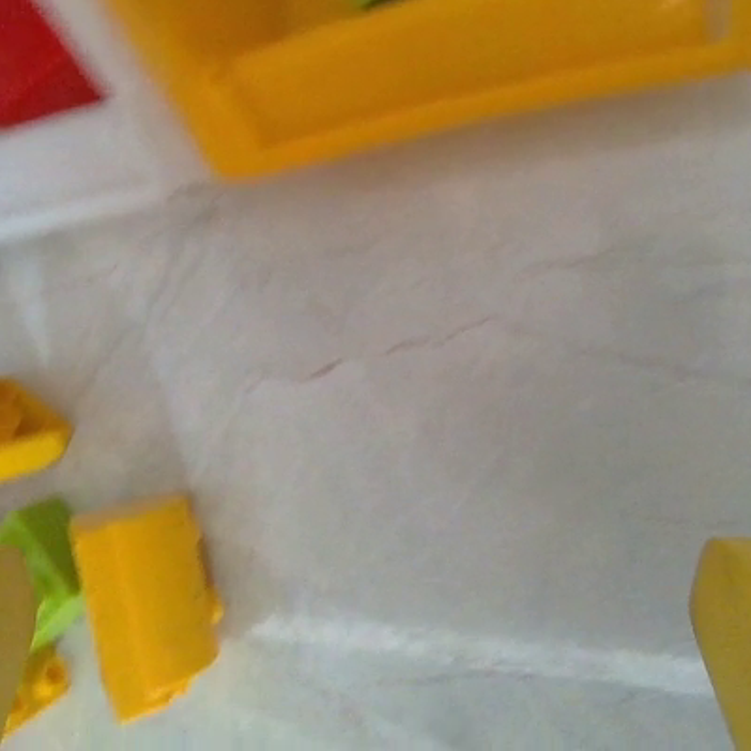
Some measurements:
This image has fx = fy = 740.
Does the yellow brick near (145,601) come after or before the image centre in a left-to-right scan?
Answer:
before
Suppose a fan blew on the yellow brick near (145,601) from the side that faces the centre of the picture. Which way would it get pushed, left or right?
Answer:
left
